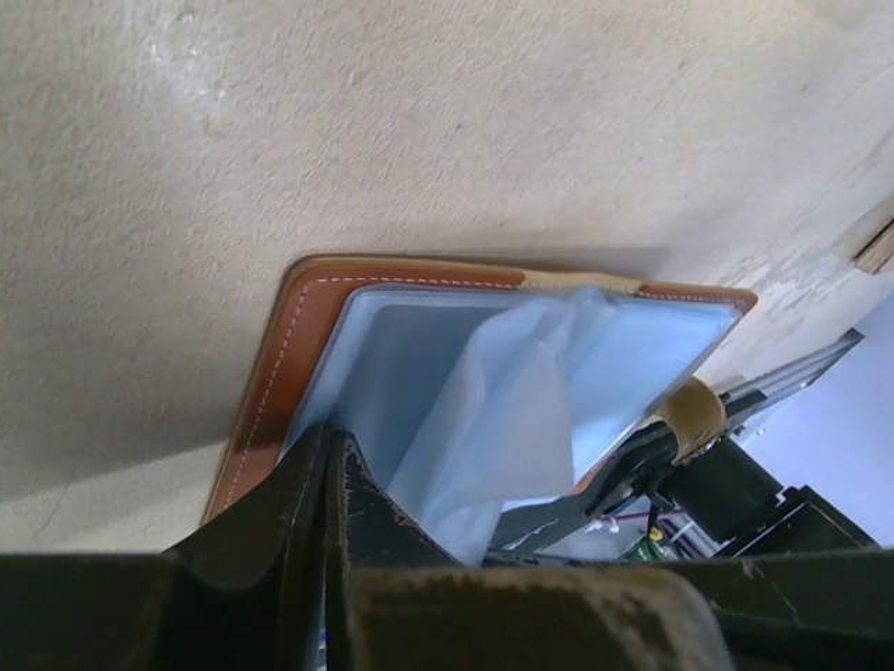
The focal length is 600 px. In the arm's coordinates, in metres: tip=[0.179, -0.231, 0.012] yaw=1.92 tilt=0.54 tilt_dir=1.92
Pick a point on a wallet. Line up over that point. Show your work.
Wallet: at (415, 345)
Spot straight below the gripper: (312, 414)
Gap right in the image ≈ 0.025 m
Gap up in the image ≈ 0.021 m
Image right, in the arm's axes = (cos(yaw), sin(yaw)) = (cos(1.92), sin(1.92)) = (-0.342, 0.940)
Image up, in the arm's axes = (-sin(yaw), cos(yaw)) = (-0.940, -0.342)
Move = gap right × image right + gap up × image up = 0.025 × (-0.342, 0.940) + 0.021 × (-0.940, -0.342) = (-0.028, 0.016) m
Goal = tip + move = (0.179, -0.231) + (-0.028, 0.016) = (0.151, -0.215) m
Distance to move = √((-0.028)² + 0.016²) = 0.032 m
Lined up to begin with (within 0.02 m)? 0.032 ≥ 0.02, so no
